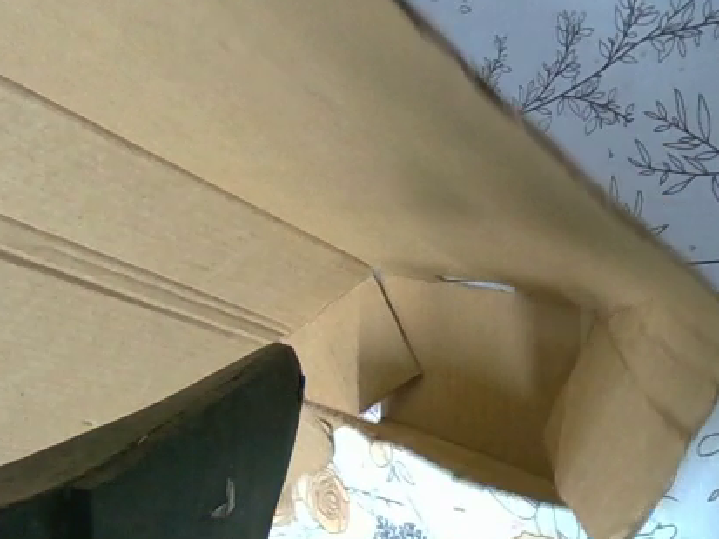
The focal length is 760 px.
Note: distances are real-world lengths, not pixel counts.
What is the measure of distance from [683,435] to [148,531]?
12.3 centimetres

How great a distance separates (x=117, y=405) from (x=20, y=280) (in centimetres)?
6.5

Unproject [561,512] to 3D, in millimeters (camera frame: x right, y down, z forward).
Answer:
(55, 67, 201)

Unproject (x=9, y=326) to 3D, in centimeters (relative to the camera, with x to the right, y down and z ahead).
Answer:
(-9.6, 1.6, 23.6)

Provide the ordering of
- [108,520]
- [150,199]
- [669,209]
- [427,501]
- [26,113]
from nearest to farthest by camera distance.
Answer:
[108,520] → [669,209] → [26,113] → [150,199] → [427,501]

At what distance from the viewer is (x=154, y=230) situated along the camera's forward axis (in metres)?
0.224

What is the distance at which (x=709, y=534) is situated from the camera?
165mm

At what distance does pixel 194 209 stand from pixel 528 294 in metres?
0.094

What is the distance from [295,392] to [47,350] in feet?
0.404

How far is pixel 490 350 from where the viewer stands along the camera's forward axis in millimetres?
212

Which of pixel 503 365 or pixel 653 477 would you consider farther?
pixel 503 365

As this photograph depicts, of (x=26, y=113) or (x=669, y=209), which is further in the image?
(x=26, y=113)

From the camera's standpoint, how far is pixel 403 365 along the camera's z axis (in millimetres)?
242

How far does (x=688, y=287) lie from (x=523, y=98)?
0.069 meters

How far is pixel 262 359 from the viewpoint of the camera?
13.8 cm

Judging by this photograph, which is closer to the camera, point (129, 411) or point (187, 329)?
point (187, 329)

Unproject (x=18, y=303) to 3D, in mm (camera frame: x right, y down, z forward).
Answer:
(-92, 9, 232)

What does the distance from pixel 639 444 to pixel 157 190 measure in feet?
0.462

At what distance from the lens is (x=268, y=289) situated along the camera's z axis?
24.6cm

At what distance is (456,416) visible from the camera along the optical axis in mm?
226

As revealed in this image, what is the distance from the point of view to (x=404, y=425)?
246 mm

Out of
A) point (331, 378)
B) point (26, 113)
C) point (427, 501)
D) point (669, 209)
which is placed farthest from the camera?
point (331, 378)

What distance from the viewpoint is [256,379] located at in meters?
0.130
